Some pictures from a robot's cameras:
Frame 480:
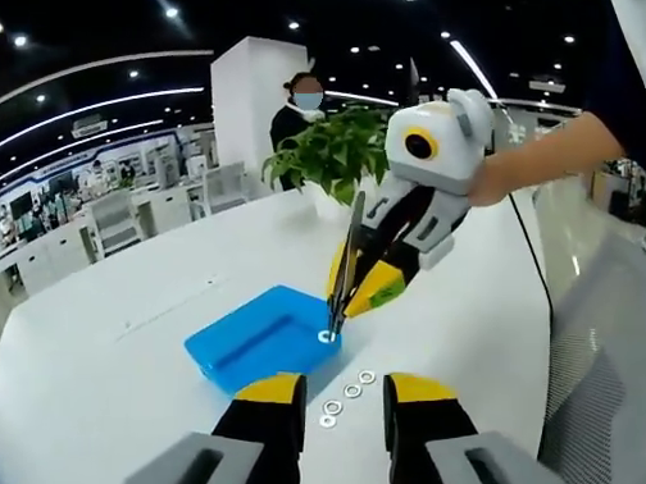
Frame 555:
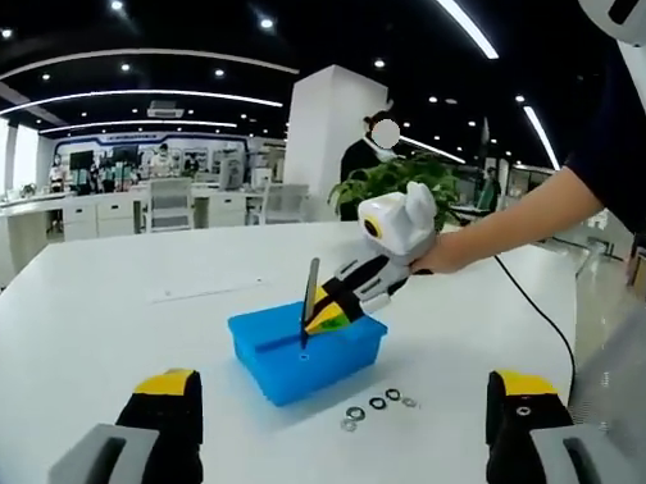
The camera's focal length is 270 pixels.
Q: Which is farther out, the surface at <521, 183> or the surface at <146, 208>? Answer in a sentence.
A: Of the two, the surface at <521, 183> and the surface at <146, 208>, the farther is the surface at <521, 183>.
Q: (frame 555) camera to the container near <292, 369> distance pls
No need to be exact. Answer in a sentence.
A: The container near <292, 369> is at a depth of 9 in.
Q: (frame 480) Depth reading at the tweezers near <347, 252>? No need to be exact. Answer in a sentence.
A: The depth of the tweezers near <347, 252> is 8 in.
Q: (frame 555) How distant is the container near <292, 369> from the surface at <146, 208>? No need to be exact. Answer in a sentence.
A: A string stretched from the surface at <146, 208> to the container near <292, 369> would measure 98 in.
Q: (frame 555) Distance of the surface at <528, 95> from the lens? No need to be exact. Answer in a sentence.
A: In camera coordinates, the surface at <528, 95> has a depth of 104 in.
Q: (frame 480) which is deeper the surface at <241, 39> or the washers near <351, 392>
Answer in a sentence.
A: Checking the surface at <241, 39> against the washers near <351, 392>, the farther from the camera turns out to be the surface at <241, 39>.
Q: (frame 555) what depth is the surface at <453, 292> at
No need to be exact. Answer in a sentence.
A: The surface at <453, 292> is at a depth of 23 in.
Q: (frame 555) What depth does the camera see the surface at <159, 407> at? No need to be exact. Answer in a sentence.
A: The surface at <159, 407> lies at roughly 3 in from the camera.
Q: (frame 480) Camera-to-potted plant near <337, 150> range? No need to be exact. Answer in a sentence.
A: Measured from the camera, the potted plant near <337, 150> is 26 in away.
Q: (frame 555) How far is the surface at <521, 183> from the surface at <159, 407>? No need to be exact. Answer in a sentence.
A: The real-world distance between the surface at <521, 183> and the surface at <159, 407> is approximately 245 in.
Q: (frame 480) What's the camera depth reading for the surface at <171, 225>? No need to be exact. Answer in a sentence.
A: The surface at <171, 225> has a depth from the camera of 93 in.
